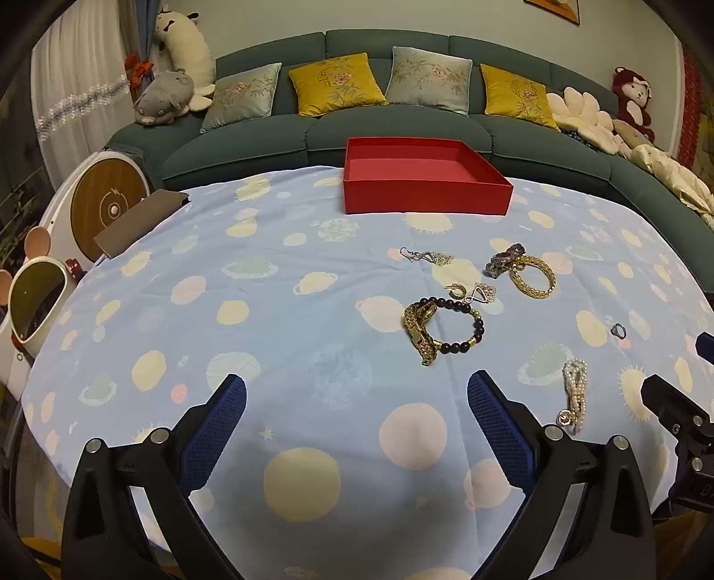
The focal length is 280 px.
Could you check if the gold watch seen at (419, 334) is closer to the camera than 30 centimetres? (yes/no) Yes
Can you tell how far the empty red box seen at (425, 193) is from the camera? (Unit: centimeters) 34.4 centimetres
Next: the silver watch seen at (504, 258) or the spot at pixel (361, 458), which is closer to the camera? The spot at pixel (361, 458)
